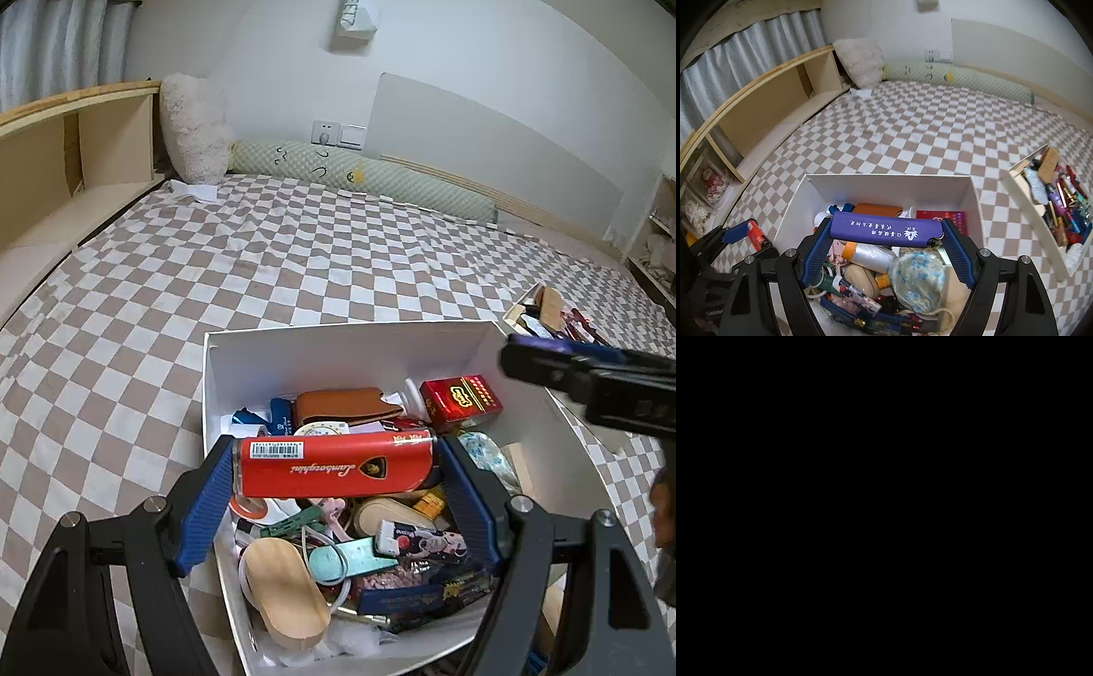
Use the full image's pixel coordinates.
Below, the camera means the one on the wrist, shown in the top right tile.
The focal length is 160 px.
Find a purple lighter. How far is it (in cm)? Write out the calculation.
Position in the image: (887, 228)
Edges: (884, 246), (887, 216)
Apparent size = sqrt((887 - 884)^2 + (246 - 216)^2) = 30 px
Actual size ≈ 2.0 cm
Depth = focal length * actual size / apparent size = 160 * 2.0 / 30 = 10.7 cm
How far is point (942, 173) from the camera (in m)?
0.372
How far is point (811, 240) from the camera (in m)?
0.082
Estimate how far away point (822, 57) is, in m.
0.619
